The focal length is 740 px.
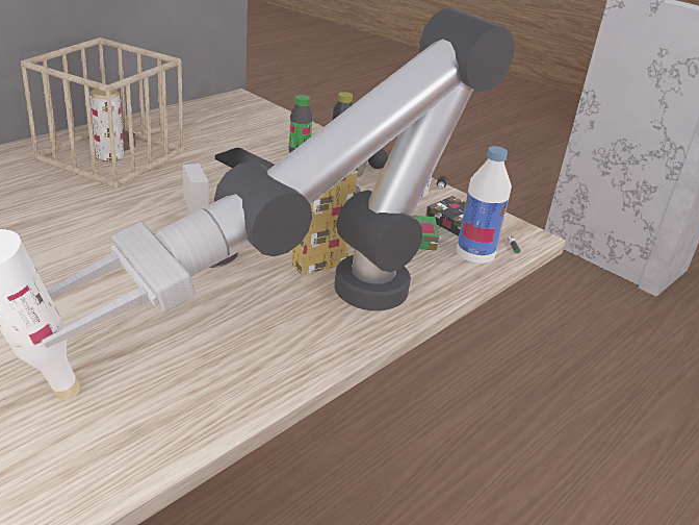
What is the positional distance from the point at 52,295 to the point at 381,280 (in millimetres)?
462

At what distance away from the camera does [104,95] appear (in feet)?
4.46

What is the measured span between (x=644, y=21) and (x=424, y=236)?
4.467ft

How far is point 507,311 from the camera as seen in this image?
7.462 ft

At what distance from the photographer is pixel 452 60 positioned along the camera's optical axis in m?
0.97

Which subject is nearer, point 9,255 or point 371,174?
point 9,255

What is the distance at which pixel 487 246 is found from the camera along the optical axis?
122.6 cm

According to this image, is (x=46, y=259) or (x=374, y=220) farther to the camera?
(x=46, y=259)

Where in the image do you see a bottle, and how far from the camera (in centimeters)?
[300, 122], 149.8 centimeters

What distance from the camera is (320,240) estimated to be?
1.14 meters

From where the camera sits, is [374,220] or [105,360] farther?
[374,220]

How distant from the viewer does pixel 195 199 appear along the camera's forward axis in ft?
4.16

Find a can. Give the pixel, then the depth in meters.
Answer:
[103,125], 1.384 meters

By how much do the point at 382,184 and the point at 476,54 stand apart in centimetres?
21.7

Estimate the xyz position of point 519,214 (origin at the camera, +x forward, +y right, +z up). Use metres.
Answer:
(2.837, 0.654, 0.186)

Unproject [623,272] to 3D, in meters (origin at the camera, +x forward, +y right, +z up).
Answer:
(2.497, 0.925, -0.033)

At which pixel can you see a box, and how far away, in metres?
(195, 188), 1.255 metres

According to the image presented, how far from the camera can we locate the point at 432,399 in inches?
75.13

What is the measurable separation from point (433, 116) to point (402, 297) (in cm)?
27.3

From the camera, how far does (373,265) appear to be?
1078 millimetres
